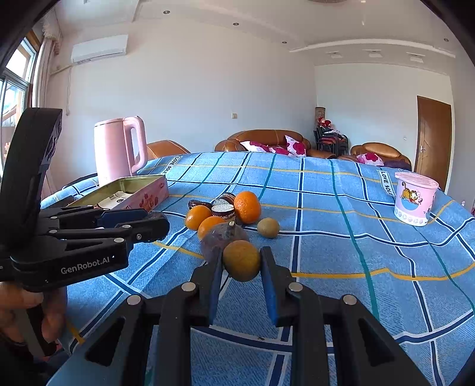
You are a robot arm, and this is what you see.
### A robot reported the small dull orange fruit at column 246, row 204 as the less distant object compared with the yellow round fruit at column 241, row 257. Was that report accurate?
[A] no
[B] yes
A

### If the small yellow fruit at column 267, row 227 were picked up and set down right beside the yellow round fruit at column 241, row 257, would it have moved mostly toward the camera or away from the camera?
[A] away from the camera
[B] toward the camera
B

